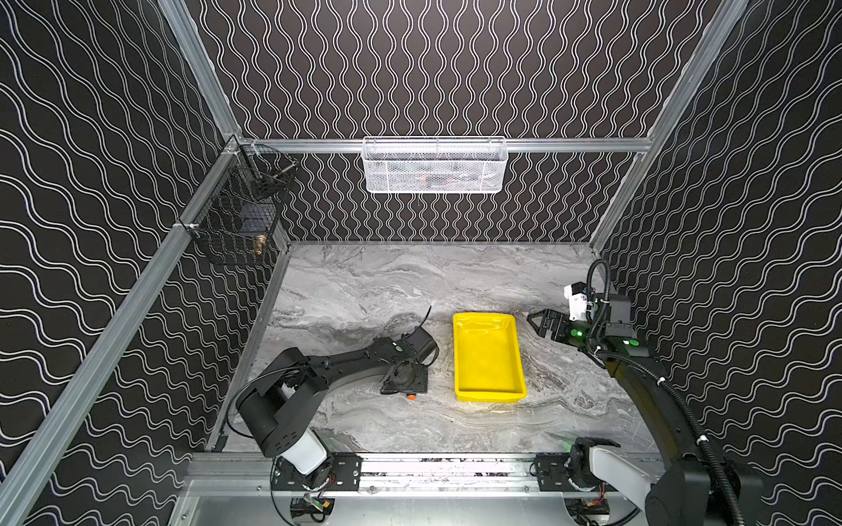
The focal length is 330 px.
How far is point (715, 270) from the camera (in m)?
1.149
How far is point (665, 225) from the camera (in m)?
1.260
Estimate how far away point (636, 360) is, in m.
0.551
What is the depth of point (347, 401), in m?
0.869
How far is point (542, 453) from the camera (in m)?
0.793
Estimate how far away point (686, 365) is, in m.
0.825
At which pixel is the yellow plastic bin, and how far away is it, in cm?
(490, 365), 90.5 cm
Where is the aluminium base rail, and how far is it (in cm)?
(407, 481), 75.1 cm
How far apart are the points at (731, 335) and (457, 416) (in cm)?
63.3
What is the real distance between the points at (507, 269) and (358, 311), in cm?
53.4
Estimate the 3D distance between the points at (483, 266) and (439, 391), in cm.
48.1
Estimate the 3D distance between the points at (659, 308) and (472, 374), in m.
0.562
